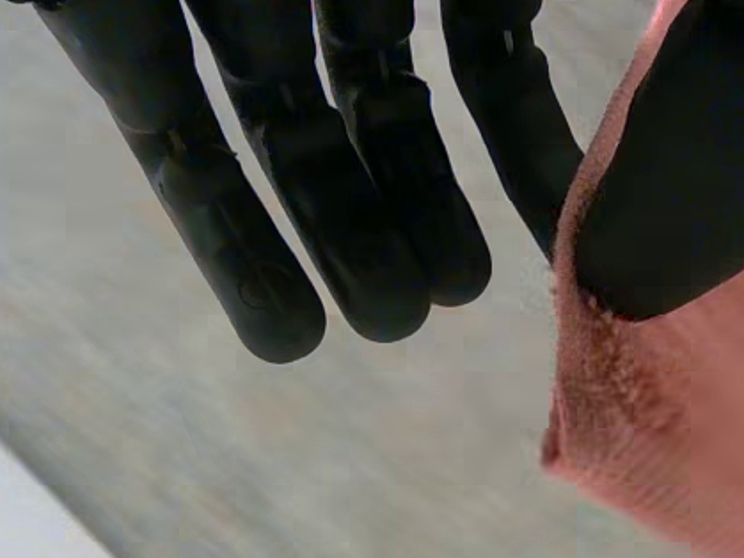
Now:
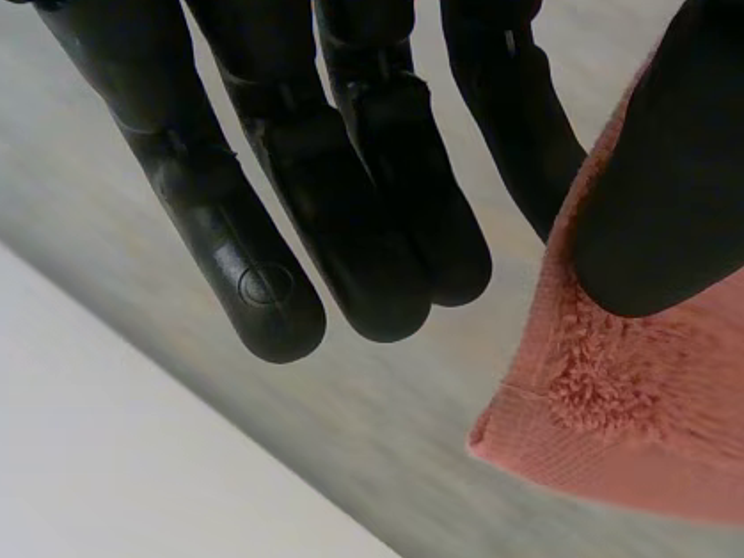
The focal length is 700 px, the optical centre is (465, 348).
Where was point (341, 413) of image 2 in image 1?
[134, 457]
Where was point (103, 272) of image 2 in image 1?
out of view
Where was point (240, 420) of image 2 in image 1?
[24, 449]
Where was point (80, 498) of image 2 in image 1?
out of view
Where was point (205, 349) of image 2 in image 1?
[0, 370]
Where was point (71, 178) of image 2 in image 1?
out of view
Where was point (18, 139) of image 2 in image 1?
out of view
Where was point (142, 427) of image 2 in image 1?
out of view
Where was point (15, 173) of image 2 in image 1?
out of view
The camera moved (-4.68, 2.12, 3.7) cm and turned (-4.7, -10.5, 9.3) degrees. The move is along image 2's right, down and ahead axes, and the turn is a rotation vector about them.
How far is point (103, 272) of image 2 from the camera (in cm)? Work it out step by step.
Same point in image 1: out of view, so can't triangulate
Estimated depth ≈ 61.1 cm
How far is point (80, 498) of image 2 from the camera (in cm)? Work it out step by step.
Same point in image 1: out of view, so can't triangulate
Estimated depth ≈ 53.5 cm
